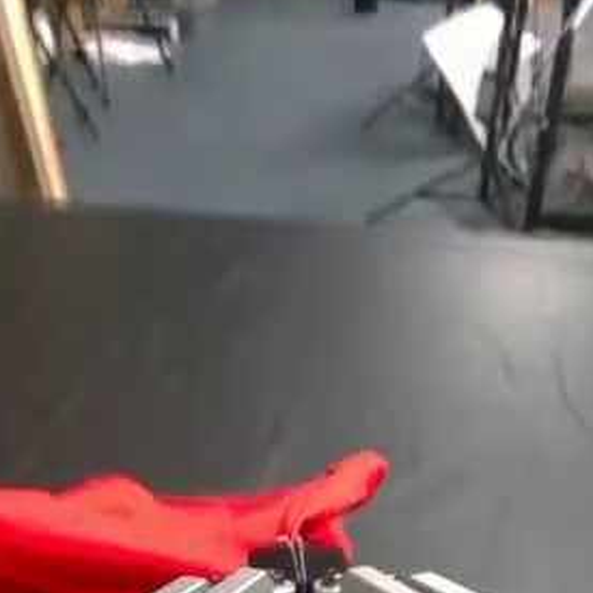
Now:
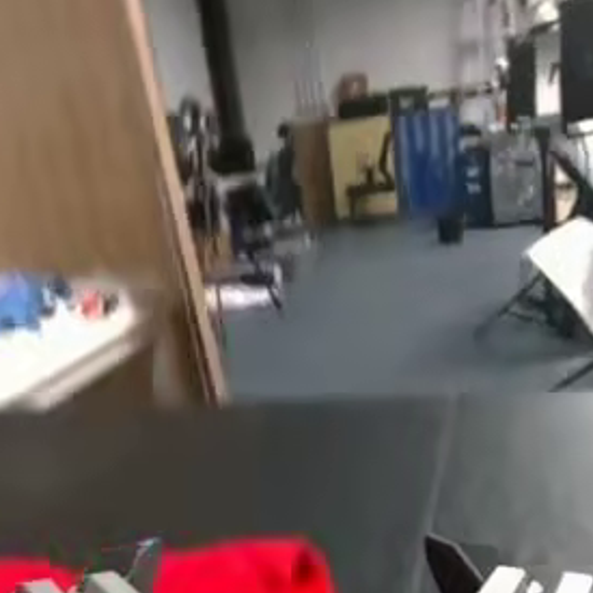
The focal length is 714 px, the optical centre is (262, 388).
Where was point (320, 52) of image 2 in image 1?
out of view
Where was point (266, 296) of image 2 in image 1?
[156, 53]
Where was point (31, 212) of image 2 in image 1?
out of view
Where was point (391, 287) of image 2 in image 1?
[291, 59]
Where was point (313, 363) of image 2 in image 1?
[194, 139]
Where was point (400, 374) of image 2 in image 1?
[279, 158]
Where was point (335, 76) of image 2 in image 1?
out of view
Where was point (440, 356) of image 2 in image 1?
[324, 143]
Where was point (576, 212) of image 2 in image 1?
out of view
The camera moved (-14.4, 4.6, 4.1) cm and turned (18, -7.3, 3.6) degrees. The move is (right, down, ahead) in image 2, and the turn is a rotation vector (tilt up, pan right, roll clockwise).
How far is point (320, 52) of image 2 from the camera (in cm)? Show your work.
Same point in image 1: out of view, so can't triangulate
Depth ≈ 622.2 cm
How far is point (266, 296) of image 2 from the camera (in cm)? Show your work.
Same point in image 1: (156, 53)
Lens distortion: small
With the camera's turn undone = (156, 53) rotated by (-18, 7.3, -3.6) degrees = (241, 305)
Parallax in x = 241 − 266 = -25 px
Pixels from centre = 241 − 262 = -21 px
Depth = (focal length × move right − pixels from centre × move ahead) ÷ parallax = (714 × (-14.4) − (-21) × 4.1) ÷ (-25) = (-10281.6 − (-86.1)) ÷ (-25) = -10195.5 ÷ (-25) = 407.8 cm
